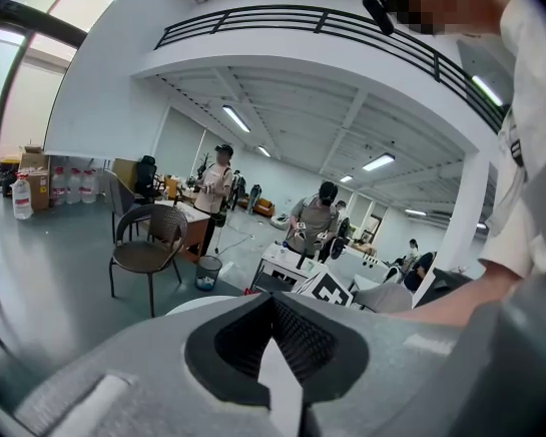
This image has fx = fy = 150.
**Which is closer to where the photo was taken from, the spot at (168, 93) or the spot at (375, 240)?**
The spot at (168, 93).

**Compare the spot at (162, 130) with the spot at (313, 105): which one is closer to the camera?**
The spot at (313, 105).

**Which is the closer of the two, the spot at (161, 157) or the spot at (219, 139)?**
The spot at (161, 157).

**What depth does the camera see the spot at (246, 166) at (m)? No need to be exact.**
5.4 metres.

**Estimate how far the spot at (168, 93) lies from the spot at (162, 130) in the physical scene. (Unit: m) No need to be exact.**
0.9 metres.

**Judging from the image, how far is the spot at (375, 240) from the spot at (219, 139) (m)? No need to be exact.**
6.7 metres.

